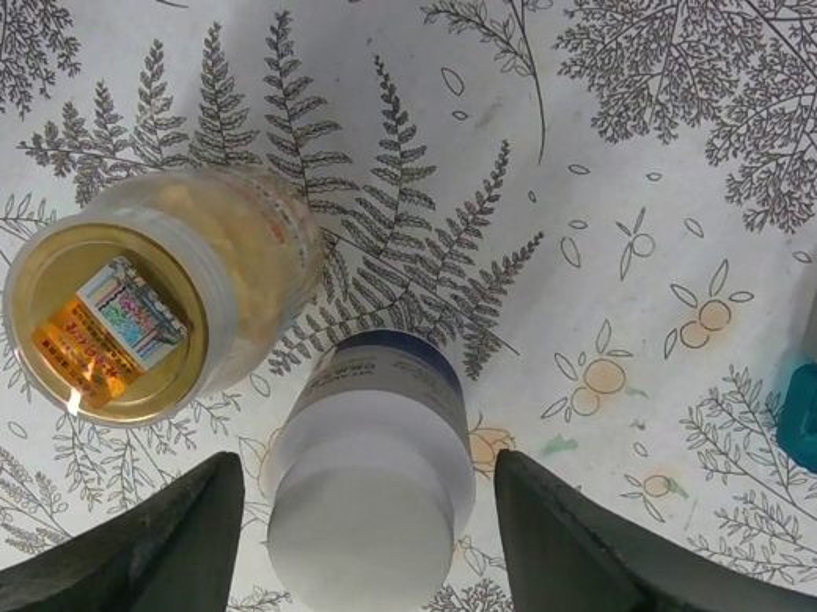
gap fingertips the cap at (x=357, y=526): 16 mm.
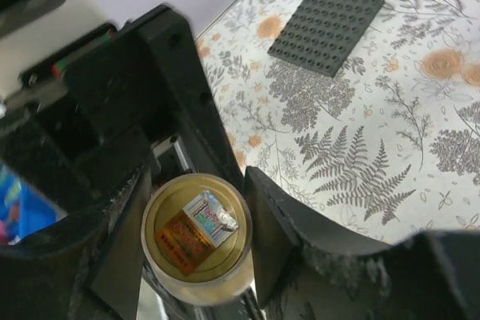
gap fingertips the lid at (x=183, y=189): 21 mm.
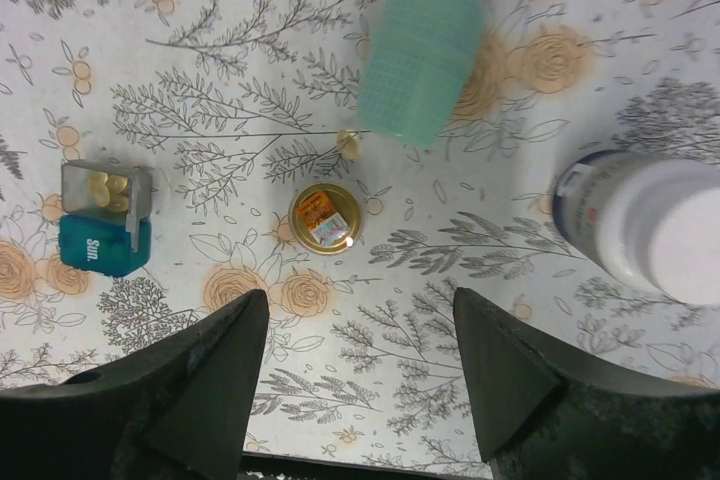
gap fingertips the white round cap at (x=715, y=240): 112 mm.
